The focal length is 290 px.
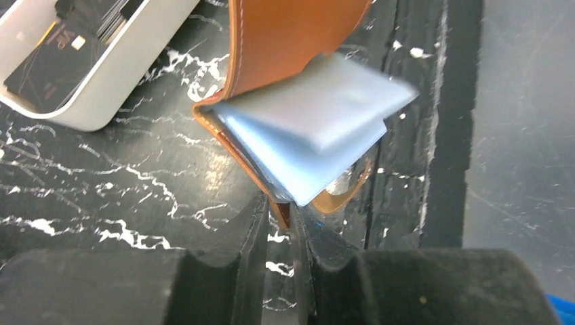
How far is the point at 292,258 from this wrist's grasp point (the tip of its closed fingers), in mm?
220

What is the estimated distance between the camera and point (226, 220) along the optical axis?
1.141ft

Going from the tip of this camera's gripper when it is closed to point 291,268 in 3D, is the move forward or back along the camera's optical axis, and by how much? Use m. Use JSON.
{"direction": "forward", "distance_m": 0.198}

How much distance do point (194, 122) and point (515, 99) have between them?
423mm

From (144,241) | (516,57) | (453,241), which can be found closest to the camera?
(144,241)

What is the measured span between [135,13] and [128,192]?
19.4 cm

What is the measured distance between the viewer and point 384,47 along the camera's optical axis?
1.273 ft

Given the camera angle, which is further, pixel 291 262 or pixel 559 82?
pixel 559 82

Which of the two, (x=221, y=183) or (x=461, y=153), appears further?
(x=461, y=153)

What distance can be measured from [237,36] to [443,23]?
1.341 feet

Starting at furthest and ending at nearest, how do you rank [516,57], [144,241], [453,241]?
[516,57] → [453,241] → [144,241]

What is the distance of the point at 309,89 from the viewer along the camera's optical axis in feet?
0.452

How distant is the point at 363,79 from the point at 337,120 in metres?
0.037

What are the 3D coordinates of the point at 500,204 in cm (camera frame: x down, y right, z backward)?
(5.0, 28.2, -37.3)

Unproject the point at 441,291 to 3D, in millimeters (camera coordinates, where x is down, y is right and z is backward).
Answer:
(13, 17, -31)

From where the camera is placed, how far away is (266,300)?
1.121 feet

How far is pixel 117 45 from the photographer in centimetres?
28.2

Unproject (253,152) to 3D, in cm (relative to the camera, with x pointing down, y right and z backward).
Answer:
(-0.5, -1.2, -12.5)

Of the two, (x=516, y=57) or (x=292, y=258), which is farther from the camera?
(x=516, y=57)

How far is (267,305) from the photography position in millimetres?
341

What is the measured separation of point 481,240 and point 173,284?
43.4 centimetres

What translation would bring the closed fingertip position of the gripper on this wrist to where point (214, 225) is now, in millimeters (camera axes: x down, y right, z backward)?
(54, -77, -197)

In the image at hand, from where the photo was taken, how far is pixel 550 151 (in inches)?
15.17

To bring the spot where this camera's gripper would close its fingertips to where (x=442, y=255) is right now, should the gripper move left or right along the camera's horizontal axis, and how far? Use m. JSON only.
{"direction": "right", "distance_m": 0.021}

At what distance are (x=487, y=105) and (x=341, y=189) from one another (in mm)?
230

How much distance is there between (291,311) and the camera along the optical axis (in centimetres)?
34.2

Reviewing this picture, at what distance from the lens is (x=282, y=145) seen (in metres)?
0.121
